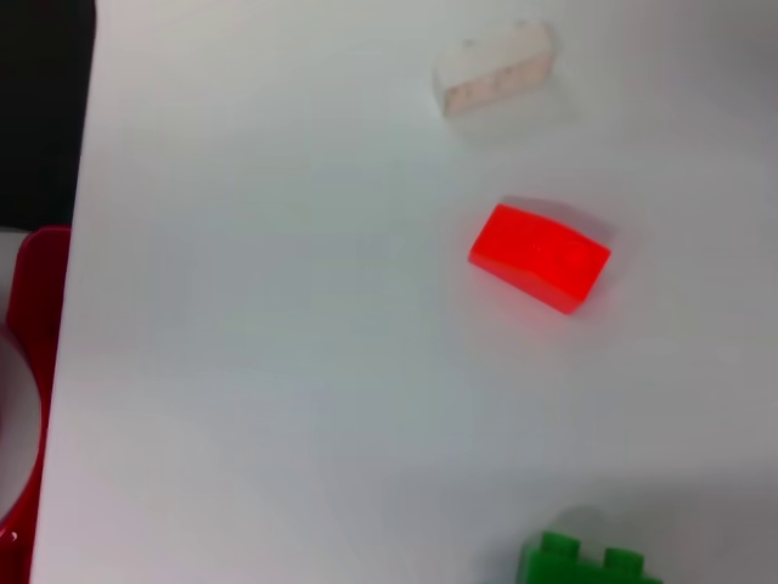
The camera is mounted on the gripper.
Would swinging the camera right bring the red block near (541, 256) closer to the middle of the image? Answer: Yes
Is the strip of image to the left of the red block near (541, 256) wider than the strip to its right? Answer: Yes
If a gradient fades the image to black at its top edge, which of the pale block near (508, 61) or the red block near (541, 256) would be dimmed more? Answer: The pale block
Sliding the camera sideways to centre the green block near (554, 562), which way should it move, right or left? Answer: Right
